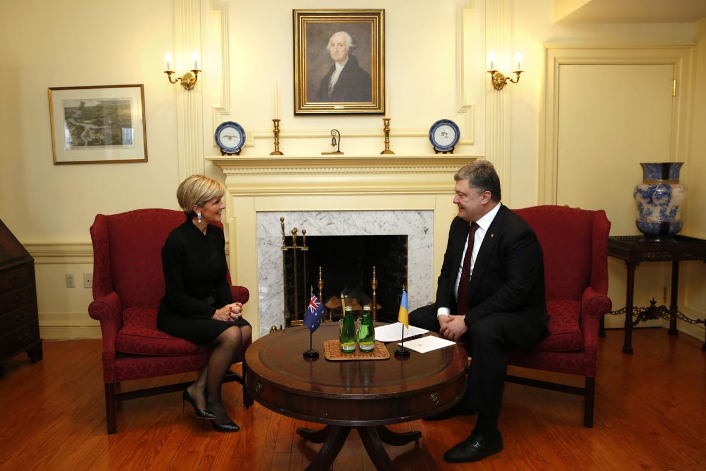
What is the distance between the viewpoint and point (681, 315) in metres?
4.31

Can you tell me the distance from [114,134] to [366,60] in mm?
1952

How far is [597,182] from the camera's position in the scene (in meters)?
4.42

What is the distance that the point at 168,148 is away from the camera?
4223 millimetres

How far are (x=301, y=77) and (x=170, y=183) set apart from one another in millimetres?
1252

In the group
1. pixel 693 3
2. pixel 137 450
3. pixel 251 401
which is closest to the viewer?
pixel 137 450

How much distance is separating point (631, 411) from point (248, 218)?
2.71 meters

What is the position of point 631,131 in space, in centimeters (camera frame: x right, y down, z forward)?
(217, -81, 440)

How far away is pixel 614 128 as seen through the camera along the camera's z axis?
4.39 metres

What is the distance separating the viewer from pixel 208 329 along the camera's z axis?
2809 mm

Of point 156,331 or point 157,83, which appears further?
point 157,83

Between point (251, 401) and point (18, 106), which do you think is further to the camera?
point (18, 106)

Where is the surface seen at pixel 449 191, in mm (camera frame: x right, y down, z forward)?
(713, -322, 4164)

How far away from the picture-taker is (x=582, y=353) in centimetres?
281

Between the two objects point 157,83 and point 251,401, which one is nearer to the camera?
point 251,401

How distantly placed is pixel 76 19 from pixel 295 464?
3543mm

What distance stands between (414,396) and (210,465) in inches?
41.6

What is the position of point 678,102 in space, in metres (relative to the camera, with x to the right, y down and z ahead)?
(2.53, -1.03, 4.39)

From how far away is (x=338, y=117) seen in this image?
420cm

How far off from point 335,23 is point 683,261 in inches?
128

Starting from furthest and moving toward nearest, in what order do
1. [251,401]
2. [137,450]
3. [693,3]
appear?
[693,3] → [251,401] → [137,450]

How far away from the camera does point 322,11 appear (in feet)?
13.4

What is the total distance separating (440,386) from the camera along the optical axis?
207cm
